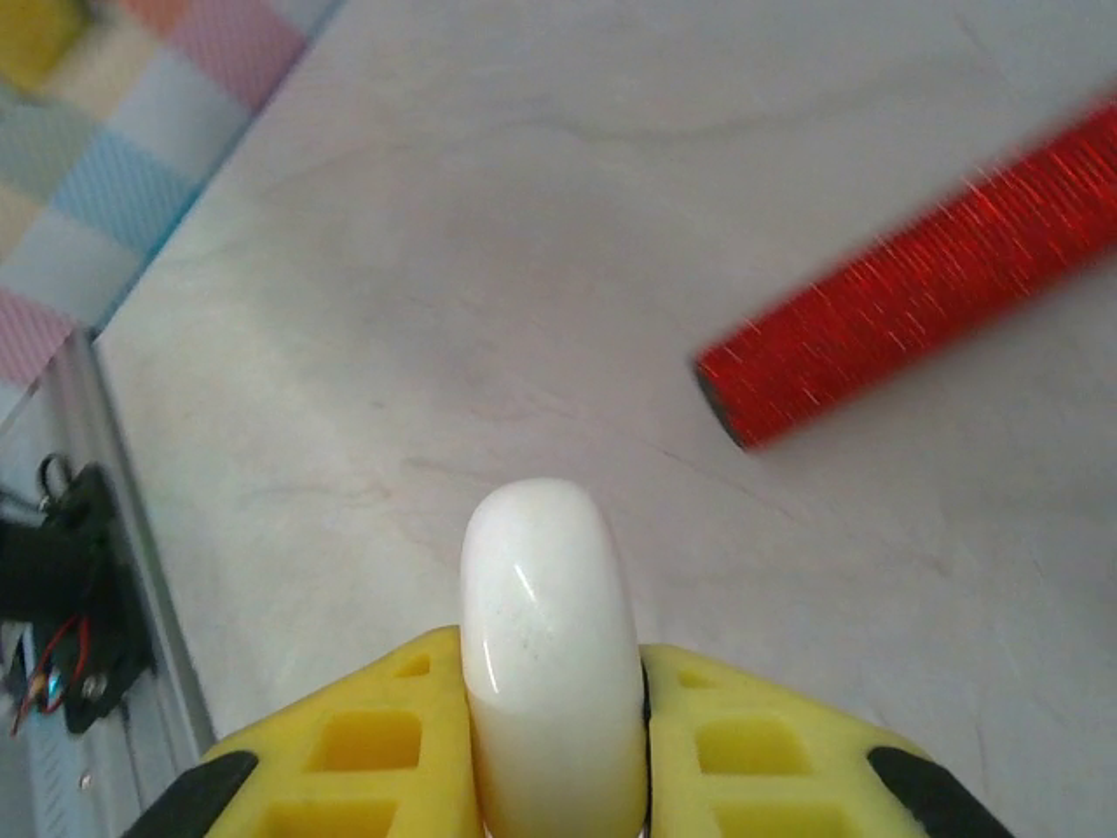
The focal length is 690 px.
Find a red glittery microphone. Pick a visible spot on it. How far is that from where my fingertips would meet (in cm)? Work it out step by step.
Where the fingertips would meet: pixel (561, 679), depth ≈ 9.3 cm
Red glittery microphone: pixel (1009, 236), depth ≈ 18.6 cm
Ahead = object depth - fingertip depth = 18.6 - 9.3 = 9.3 cm
Right of the fingertips ≈ 12.4 cm
Down from the fingertips ≈ -8.6 cm
Total distance = √(ahead² + right² + down²) = √(9.3² + 12.4² + (-8.6)²) = 17.7 cm
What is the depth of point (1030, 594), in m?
0.18
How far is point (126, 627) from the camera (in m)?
0.40
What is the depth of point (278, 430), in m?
0.41
